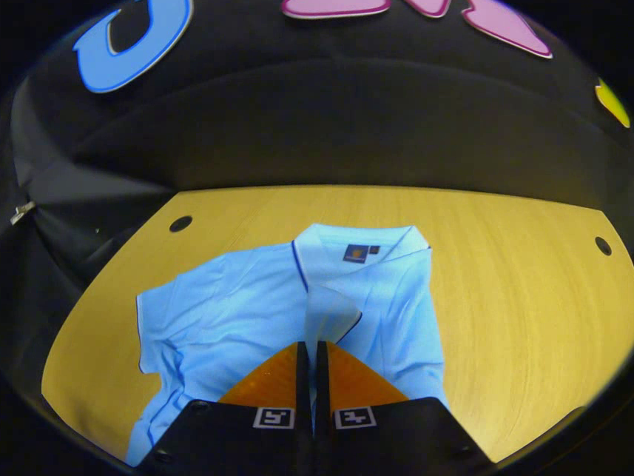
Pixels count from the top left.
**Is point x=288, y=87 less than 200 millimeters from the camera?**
No.

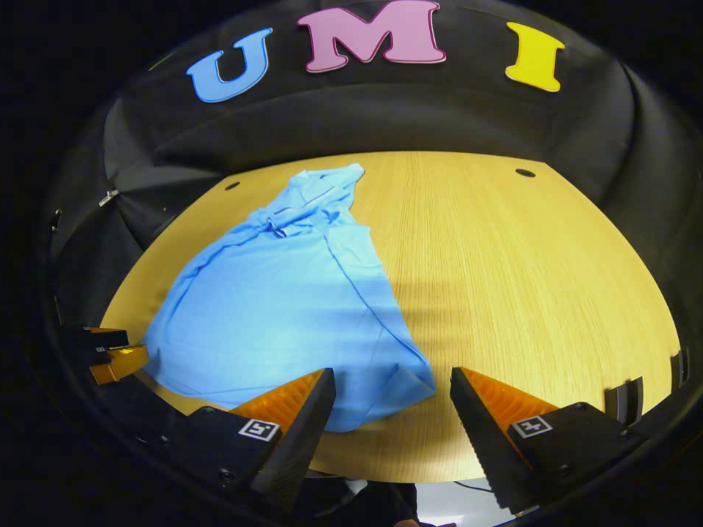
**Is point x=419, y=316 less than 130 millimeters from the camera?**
No.

